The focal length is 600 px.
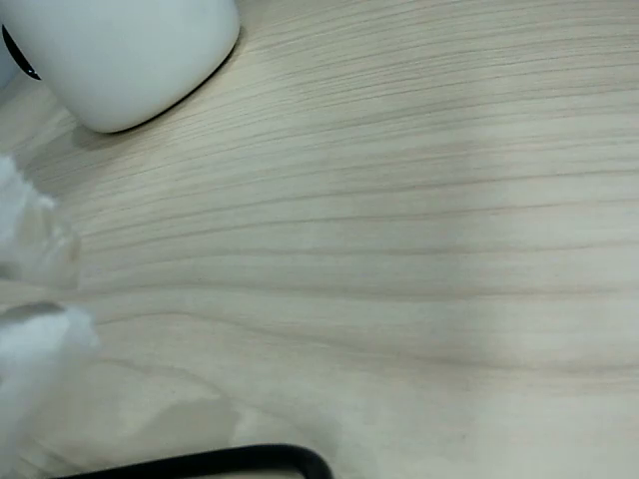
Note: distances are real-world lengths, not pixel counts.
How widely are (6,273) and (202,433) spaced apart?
160 millimetres

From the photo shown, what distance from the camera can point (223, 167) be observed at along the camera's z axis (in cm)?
18.4

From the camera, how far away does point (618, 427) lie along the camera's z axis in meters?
0.08

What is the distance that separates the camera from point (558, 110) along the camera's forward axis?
13.0 centimetres

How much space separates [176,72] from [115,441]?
0.505ft

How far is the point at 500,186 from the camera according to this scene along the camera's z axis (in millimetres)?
125

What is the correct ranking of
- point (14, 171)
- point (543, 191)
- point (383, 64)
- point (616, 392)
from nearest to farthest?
point (616, 392)
point (543, 191)
point (383, 64)
point (14, 171)

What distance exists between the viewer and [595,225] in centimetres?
10.7

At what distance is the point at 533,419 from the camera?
0.09 metres

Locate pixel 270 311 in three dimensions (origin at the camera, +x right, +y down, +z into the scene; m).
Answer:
(-0.017, 0.013, 0.132)

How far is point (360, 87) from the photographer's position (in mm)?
176

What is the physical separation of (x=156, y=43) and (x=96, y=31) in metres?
0.03

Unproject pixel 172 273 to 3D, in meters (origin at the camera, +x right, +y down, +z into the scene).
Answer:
(-0.048, 0.006, 0.159)

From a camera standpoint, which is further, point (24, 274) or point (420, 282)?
point (24, 274)

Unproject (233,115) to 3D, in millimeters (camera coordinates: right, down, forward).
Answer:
(-41, -49, 205)

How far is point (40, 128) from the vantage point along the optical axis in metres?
0.36

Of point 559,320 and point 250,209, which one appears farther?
point 250,209

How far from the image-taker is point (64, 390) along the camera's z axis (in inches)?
5.83

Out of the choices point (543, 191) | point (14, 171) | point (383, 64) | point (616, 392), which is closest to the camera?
point (616, 392)

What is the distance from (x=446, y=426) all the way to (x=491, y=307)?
0.02 meters

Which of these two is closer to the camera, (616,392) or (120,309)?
(616,392)

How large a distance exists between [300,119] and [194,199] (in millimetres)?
41

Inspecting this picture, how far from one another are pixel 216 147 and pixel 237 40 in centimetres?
8.3
